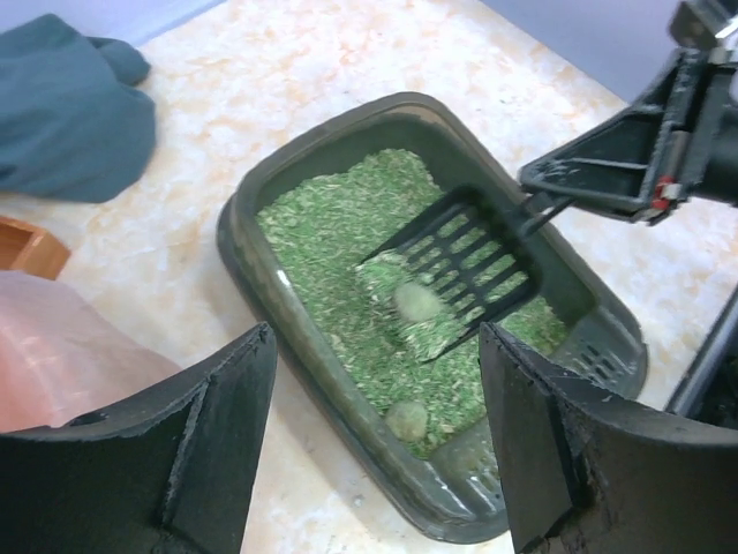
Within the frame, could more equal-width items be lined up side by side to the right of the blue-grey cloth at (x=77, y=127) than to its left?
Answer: Yes.
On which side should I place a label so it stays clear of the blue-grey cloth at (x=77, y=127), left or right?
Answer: Right.
